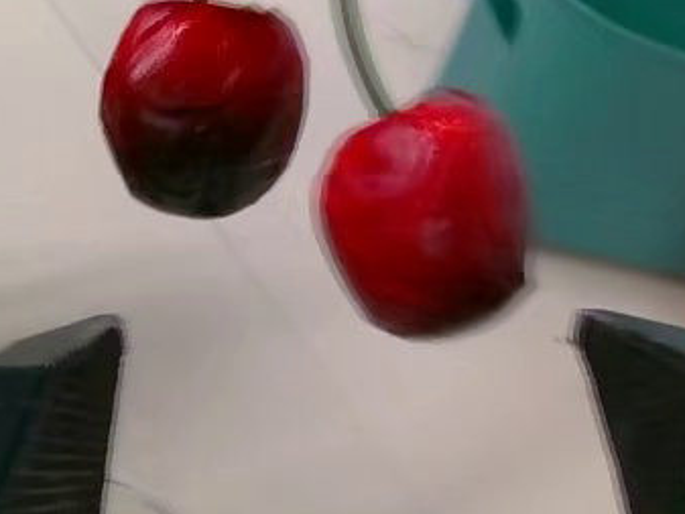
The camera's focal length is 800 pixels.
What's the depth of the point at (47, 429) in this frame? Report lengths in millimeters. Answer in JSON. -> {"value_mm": 69}
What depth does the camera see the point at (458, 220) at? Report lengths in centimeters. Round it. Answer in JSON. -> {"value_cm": 9}
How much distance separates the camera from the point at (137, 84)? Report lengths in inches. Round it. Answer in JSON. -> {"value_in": 4}
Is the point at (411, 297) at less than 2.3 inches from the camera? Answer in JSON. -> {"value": false}
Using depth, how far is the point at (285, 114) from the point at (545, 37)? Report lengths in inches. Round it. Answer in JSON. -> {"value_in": 13}
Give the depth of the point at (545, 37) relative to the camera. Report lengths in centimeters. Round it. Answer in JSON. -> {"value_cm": 42}
